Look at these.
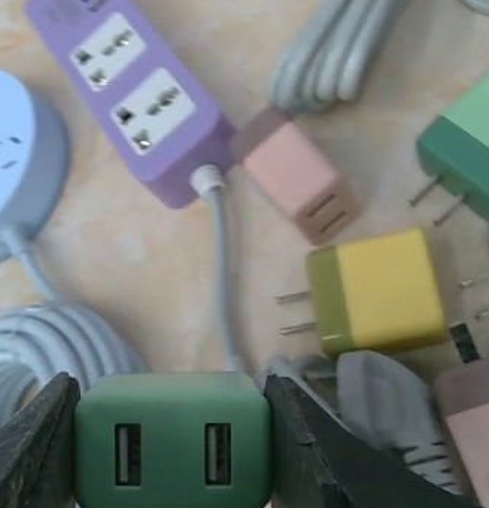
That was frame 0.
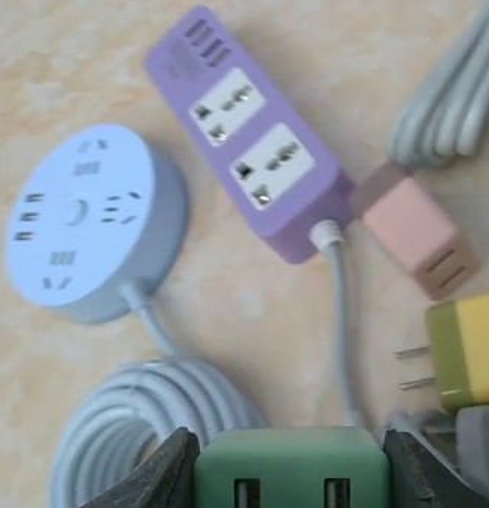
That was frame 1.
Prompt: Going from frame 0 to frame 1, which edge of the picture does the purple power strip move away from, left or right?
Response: Left.

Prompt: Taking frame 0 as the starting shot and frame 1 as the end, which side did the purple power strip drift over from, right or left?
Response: Left.

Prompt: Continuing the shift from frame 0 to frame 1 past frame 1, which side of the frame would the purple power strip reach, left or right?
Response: Right.

